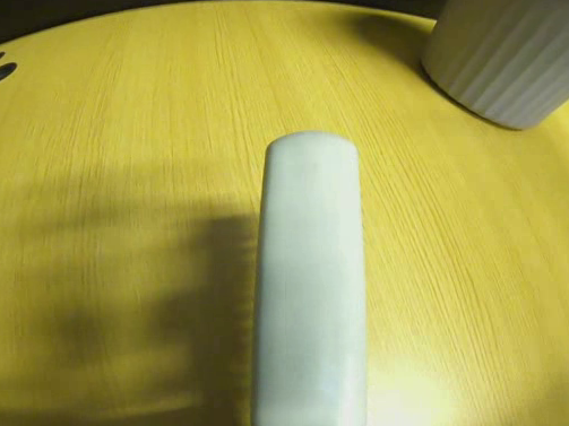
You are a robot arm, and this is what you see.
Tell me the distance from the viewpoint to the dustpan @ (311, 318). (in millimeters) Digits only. 101
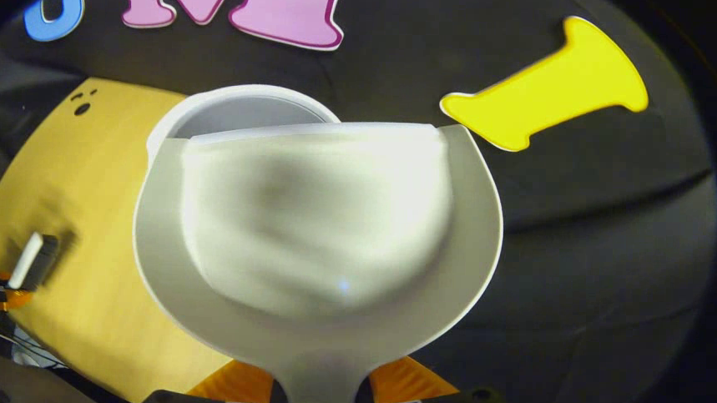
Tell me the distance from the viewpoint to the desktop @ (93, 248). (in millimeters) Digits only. 248
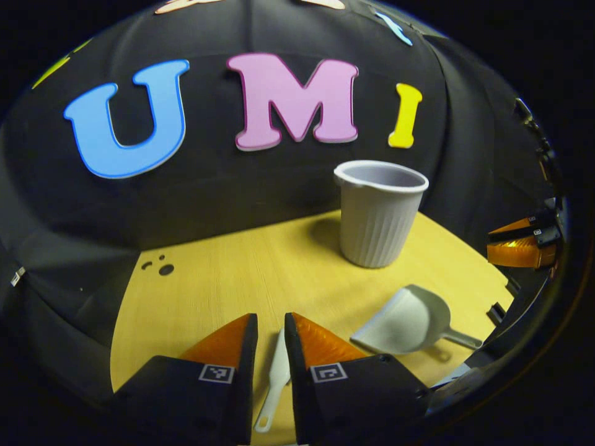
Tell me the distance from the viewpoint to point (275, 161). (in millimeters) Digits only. 426
